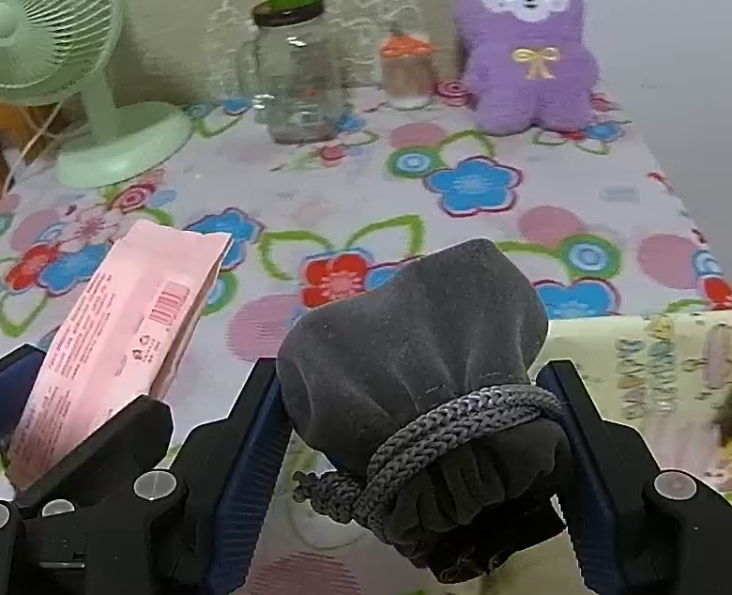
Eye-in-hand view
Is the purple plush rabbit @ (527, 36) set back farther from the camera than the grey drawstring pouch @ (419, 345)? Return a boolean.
True

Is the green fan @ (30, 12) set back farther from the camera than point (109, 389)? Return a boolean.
True

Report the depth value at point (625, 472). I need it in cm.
About 8.1 cm.

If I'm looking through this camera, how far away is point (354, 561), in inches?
Around 10.4 in.

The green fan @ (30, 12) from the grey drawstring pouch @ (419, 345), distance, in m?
approx 0.492 m

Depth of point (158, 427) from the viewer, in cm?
13.6 cm.

